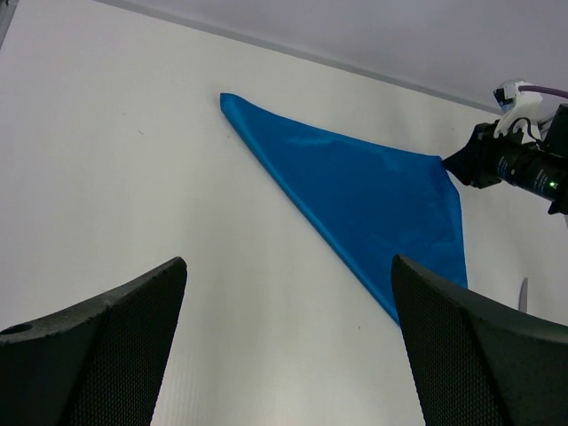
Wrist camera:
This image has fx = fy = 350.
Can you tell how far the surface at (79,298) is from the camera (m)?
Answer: Approximately 0.419 m.
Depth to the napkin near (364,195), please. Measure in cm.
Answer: Approximately 61.3 cm.
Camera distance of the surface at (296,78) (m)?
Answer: Approximately 0.655 m.
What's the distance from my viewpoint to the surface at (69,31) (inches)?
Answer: Approximately 21.0 in.
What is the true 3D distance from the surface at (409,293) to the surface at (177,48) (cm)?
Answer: Approximately 60.5 cm.
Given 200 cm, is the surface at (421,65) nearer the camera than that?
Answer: Yes.
